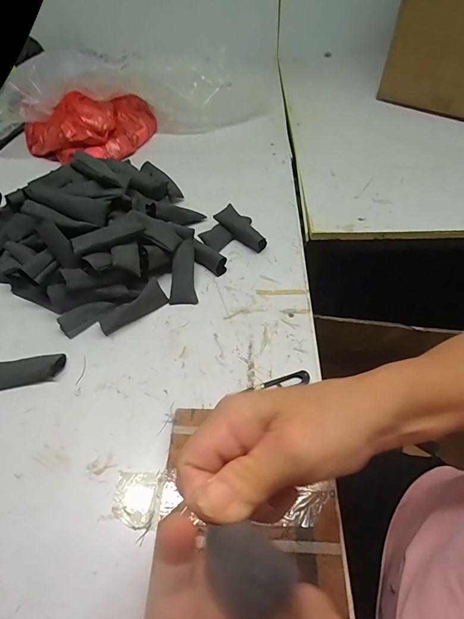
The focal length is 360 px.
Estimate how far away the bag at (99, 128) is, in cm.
83.1
